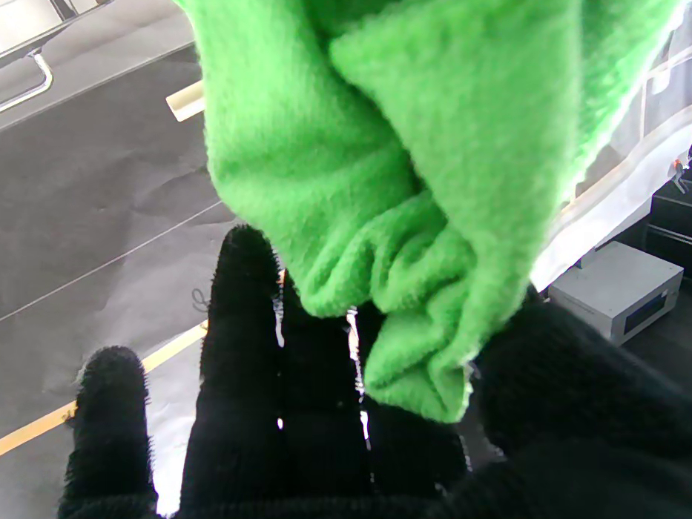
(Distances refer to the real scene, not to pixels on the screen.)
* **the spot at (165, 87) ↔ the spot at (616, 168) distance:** 103.7 cm
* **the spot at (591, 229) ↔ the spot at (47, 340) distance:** 112.1 cm
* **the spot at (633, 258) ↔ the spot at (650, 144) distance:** 137.2 cm
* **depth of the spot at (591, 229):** 102.0 cm
